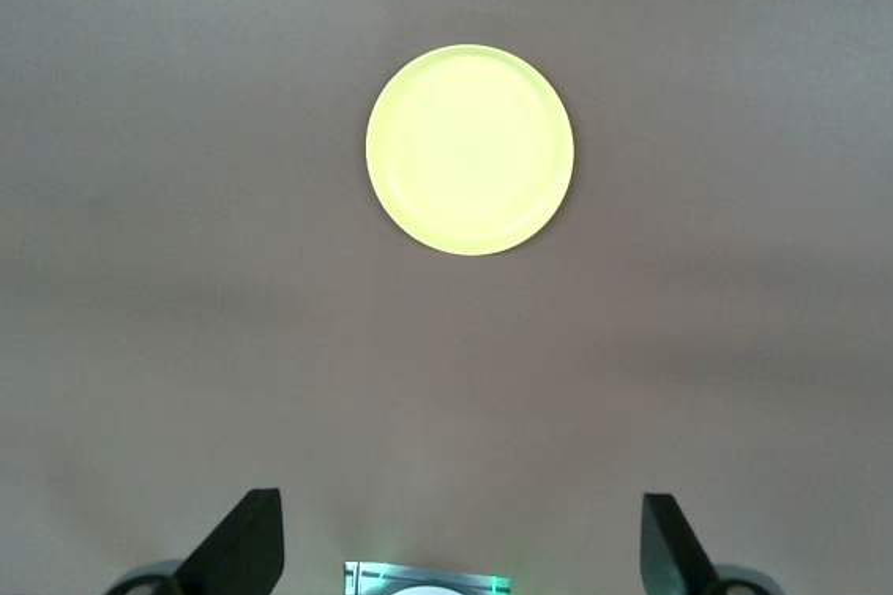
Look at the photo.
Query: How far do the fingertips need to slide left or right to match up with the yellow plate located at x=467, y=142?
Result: left: 0.023 m
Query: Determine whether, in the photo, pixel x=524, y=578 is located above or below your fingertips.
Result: below
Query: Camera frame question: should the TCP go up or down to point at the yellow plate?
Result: up
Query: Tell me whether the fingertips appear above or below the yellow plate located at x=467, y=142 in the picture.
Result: below
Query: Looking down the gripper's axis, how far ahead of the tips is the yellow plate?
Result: 0.414 m
